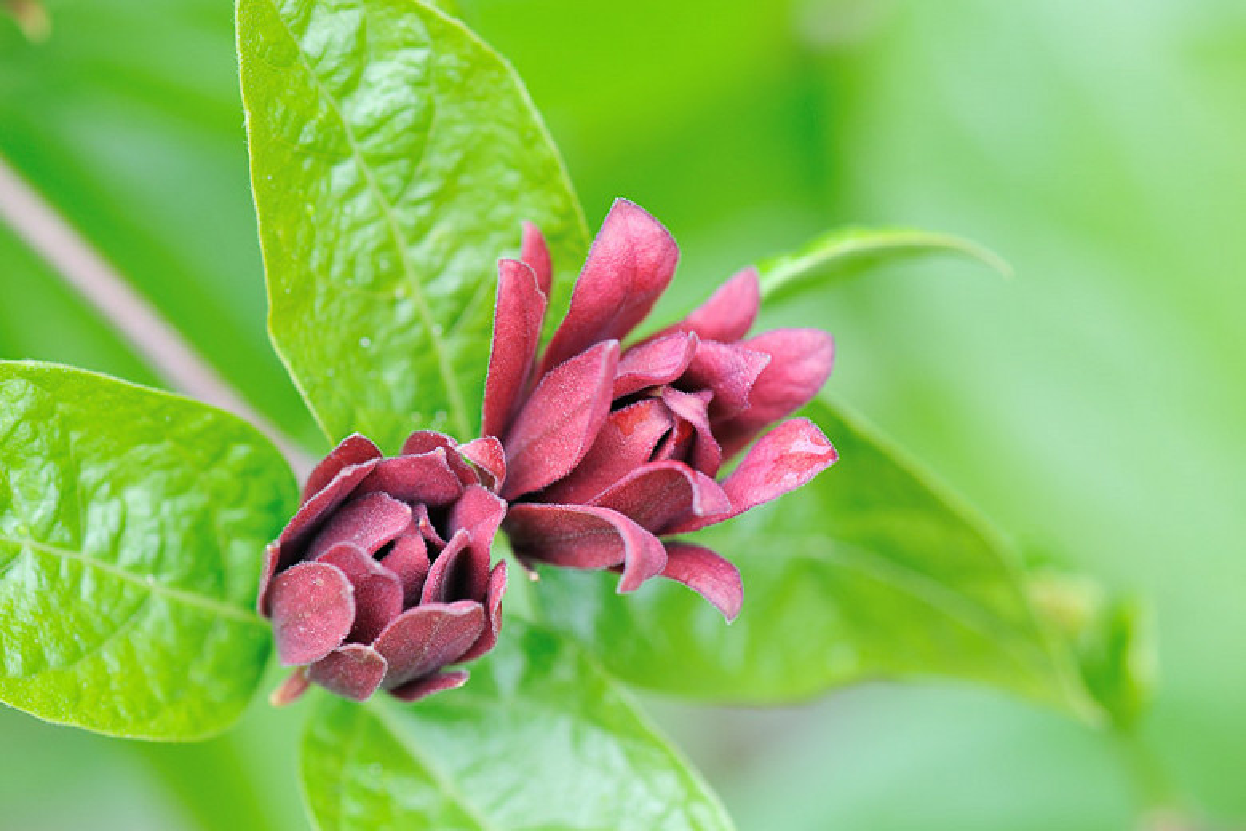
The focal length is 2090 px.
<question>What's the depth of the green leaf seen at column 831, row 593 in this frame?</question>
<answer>32.6 cm</answer>
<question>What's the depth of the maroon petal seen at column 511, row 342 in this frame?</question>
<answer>25.6 cm</answer>
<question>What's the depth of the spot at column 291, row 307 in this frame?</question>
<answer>26.6 cm</answer>
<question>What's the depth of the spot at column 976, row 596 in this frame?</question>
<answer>31.1 cm</answer>
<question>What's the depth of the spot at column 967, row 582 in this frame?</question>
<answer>31.1 cm</answer>
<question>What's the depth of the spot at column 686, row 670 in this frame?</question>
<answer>31.7 cm</answer>
